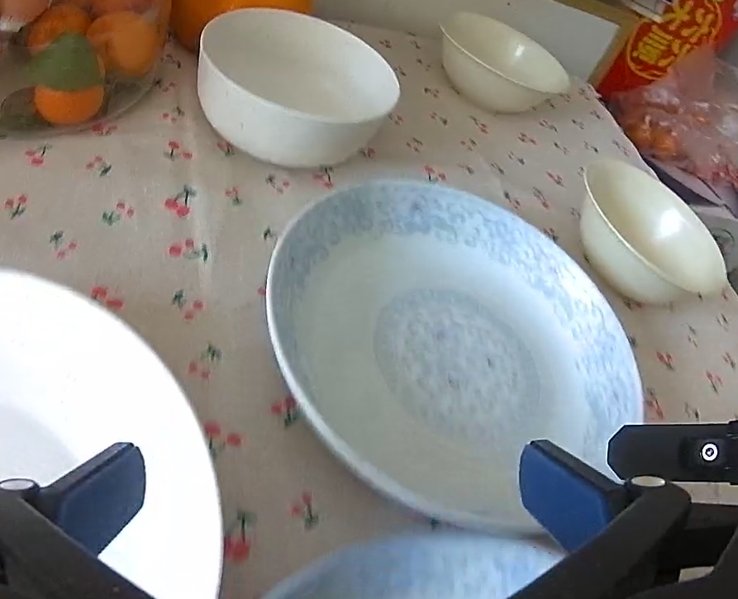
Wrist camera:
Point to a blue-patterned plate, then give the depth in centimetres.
<453, 356>, 27.2 centimetres
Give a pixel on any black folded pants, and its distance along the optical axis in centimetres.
no black folded pants visible
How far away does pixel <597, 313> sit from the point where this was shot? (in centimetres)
29.8
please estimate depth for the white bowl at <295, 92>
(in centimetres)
34.4
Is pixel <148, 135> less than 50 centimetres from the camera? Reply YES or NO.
YES
